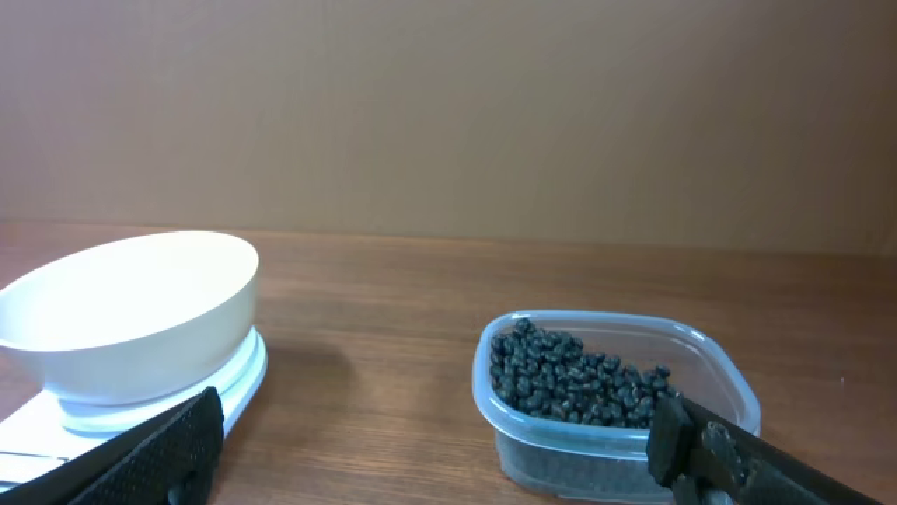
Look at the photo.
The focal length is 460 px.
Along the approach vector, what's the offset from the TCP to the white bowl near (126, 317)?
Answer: 24.2 cm
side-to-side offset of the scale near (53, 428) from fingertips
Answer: 26.2 cm to the left
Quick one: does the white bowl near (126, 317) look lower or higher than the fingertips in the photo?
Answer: Higher
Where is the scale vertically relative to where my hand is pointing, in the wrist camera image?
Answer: 16.2 cm down
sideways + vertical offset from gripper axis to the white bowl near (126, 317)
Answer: 26.4 cm to the left, 13.3 cm down
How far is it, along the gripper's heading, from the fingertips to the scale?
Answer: 15.1 cm
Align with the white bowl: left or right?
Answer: Left
